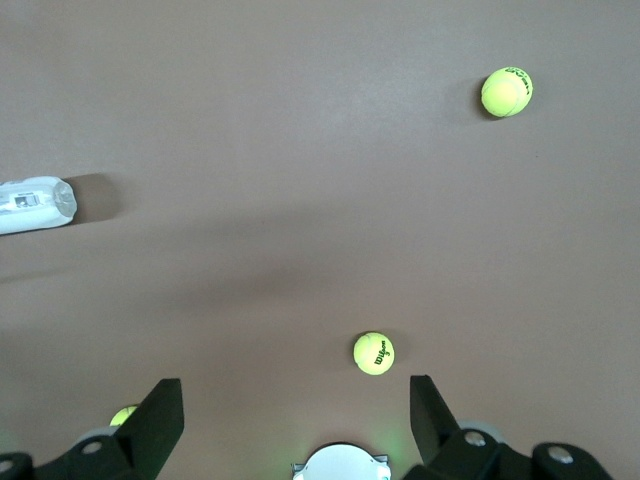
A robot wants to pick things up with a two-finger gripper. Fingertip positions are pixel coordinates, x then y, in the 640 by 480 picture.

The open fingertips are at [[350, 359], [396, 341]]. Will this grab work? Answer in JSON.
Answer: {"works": true}

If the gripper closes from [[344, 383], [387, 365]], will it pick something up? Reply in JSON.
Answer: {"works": false, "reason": "slips"}

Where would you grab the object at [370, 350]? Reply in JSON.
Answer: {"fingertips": [[348, 355], [398, 345]]}

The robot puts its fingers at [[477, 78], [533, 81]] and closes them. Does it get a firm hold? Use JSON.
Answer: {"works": true}

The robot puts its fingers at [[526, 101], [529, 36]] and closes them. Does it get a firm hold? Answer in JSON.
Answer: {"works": false, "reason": "slips"}

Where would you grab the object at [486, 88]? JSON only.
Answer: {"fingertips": [[497, 63], [509, 122]]}

